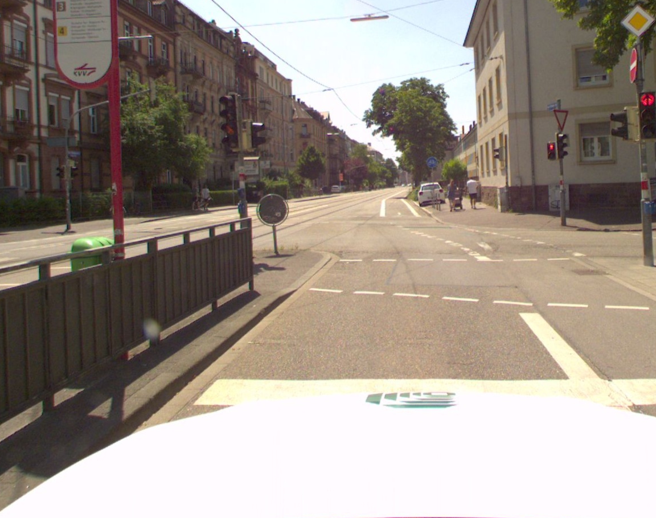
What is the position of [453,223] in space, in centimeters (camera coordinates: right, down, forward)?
(494, -133, 2094)

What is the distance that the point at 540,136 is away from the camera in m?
21.4

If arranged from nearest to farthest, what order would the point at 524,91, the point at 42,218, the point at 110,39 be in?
1. the point at 110,39
2. the point at 524,91
3. the point at 42,218

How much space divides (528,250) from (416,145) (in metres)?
39.0

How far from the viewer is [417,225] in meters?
20.3

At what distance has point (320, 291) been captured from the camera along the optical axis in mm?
8220

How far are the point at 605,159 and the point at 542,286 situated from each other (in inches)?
603

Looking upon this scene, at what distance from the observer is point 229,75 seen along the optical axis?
6619 cm

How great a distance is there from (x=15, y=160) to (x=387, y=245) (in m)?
27.4

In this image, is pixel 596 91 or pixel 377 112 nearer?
pixel 596 91

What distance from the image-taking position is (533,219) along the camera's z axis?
64.0 ft

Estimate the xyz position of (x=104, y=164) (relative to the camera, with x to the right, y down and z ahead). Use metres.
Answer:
(-15.48, -6.74, 41.08)

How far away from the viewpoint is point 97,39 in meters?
4.77

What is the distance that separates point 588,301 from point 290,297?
155 inches

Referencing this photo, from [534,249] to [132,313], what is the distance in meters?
9.49

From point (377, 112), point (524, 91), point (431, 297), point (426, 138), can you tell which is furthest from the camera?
point (377, 112)

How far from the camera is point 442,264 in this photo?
33.7ft

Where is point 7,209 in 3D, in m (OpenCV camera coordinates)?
(-14.86, -2.51, 28.37)

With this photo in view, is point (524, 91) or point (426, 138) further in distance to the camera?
point (426, 138)

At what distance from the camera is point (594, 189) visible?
20573mm

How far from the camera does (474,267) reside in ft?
32.7

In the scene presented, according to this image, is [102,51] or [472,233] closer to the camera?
[102,51]

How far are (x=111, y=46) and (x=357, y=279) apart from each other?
5.46 meters
